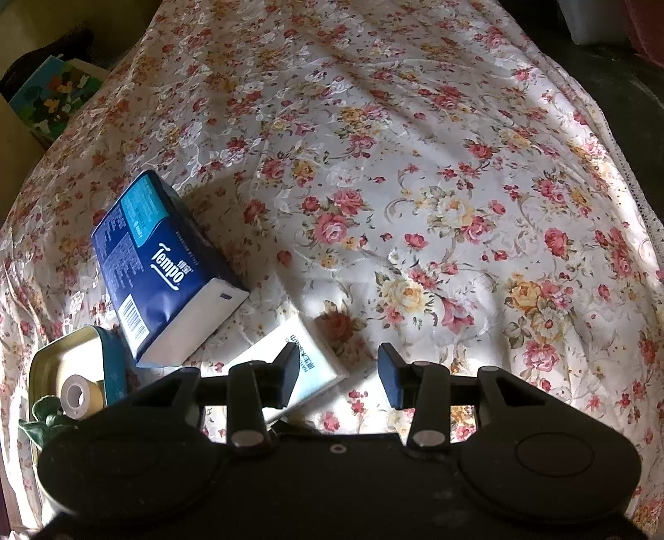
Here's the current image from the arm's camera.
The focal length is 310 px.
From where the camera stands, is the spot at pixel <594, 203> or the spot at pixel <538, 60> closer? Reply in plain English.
The spot at pixel <594, 203> is closer to the camera.
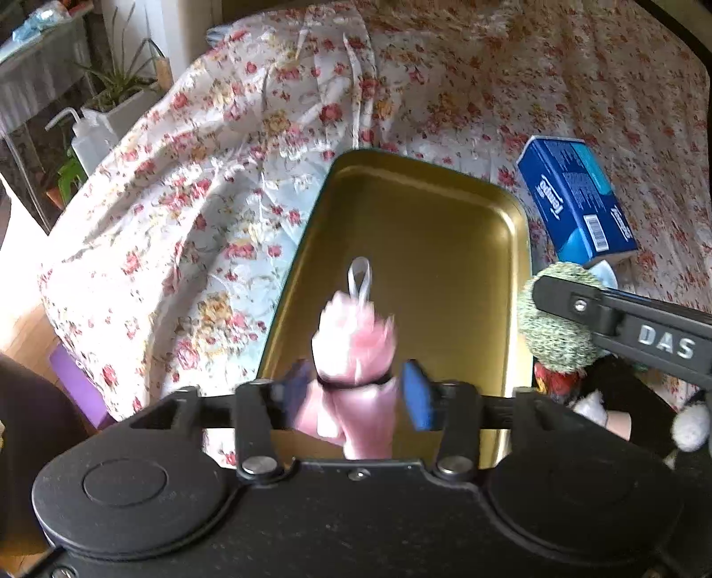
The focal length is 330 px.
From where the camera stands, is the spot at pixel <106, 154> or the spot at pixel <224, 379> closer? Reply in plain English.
The spot at pixel <224, 379> is closer to the camera.
